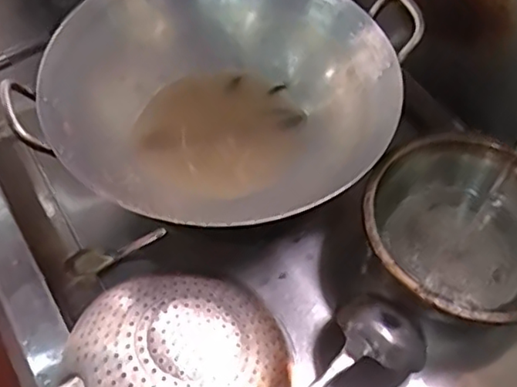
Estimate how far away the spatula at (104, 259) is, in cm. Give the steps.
Opposite edges: (64, 262), (166, 234)
Actual size ≈ 15.2 cm
Size in the image = √((166 - 64)² + (262 - 234)²) = 106 px
Focal length ≈ 620 px
Depth = focal length · actual size / size in the image = 620 · 15.2 / 106 = 88.9 cm
